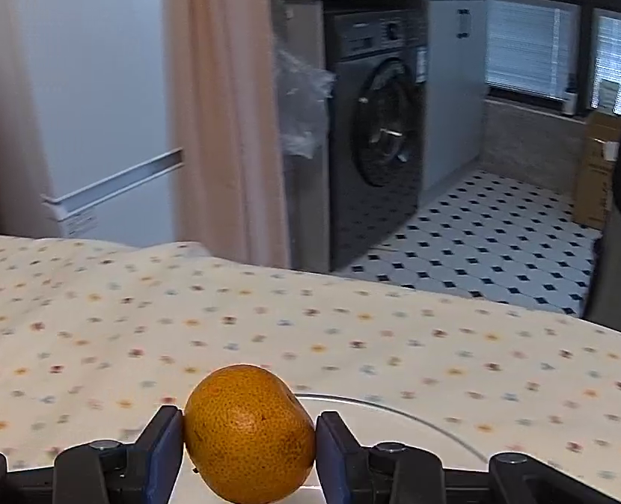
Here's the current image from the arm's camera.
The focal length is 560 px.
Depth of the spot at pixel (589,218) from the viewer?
approx. 216.0 centimetres

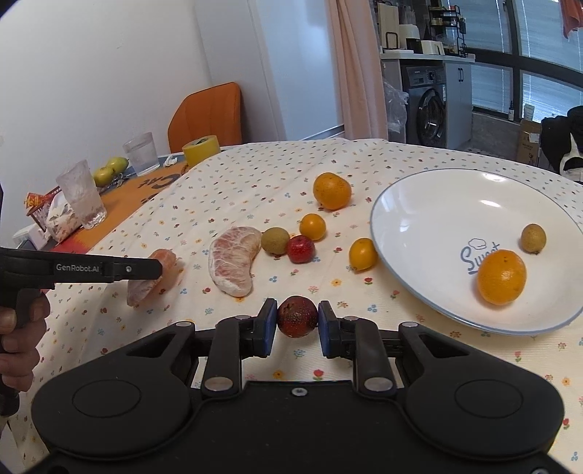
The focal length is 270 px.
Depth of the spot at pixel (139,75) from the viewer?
approx. 96.0 centimetres

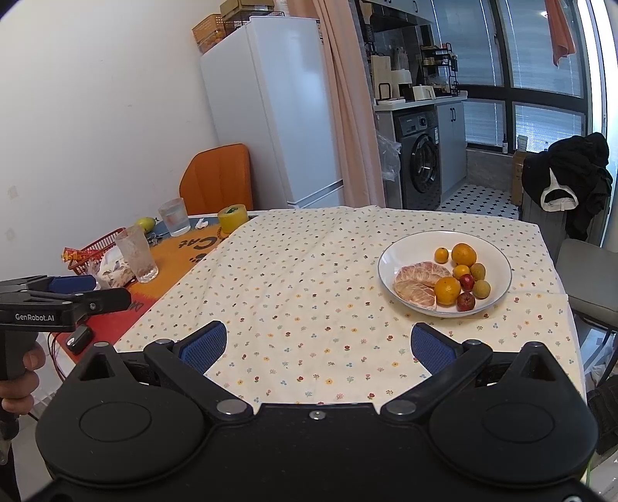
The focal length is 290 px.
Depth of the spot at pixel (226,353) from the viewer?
approx. 38.6 centimetres

